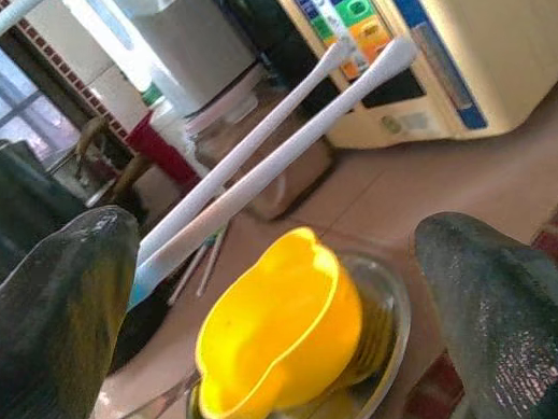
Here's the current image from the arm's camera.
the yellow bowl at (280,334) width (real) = 0.11m
